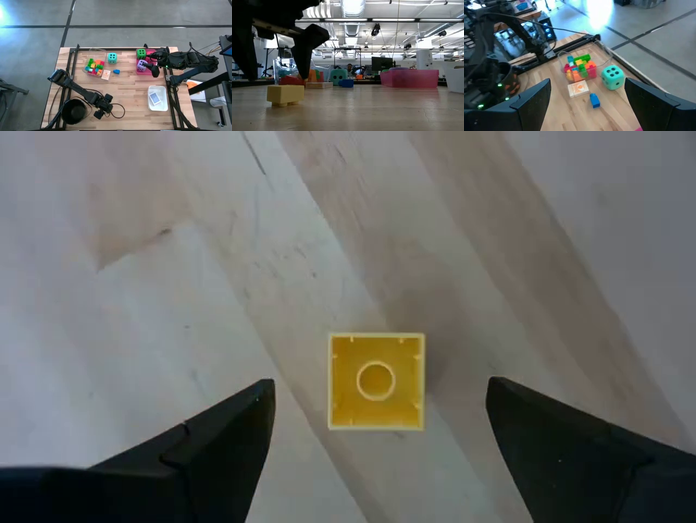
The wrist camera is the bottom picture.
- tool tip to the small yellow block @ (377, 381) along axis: 0.011 metres
